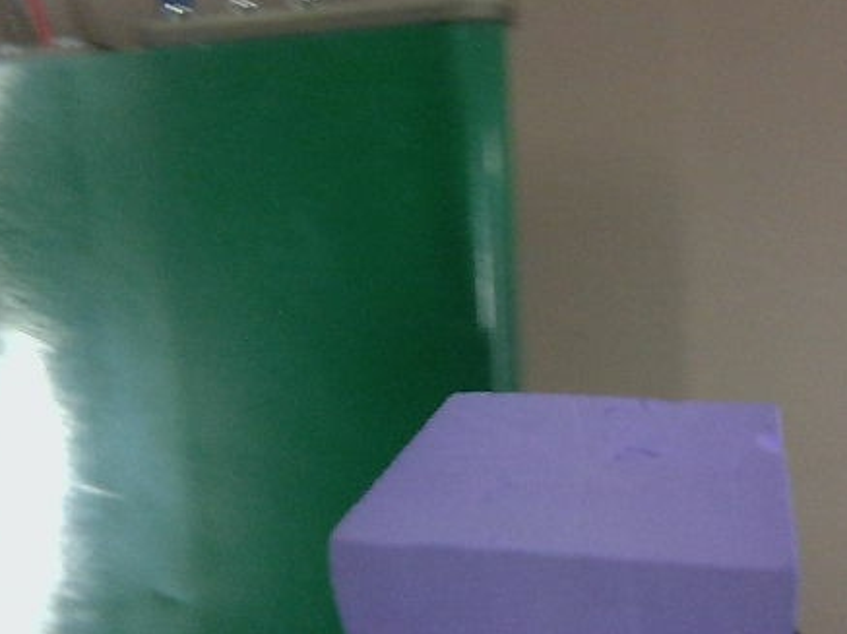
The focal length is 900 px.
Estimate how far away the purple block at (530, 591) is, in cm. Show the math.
Physical size ≈ 6.3 cm
Edges: (334, 591), (797, 591)
Size in pixels = 797 - 334 = 463 px
Depth = focal length · physical size / size in pixels = 900 · 6.3 / 463 = 12.2 cm
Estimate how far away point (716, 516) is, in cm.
12.5
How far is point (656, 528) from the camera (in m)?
0.12
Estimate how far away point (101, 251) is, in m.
0.21
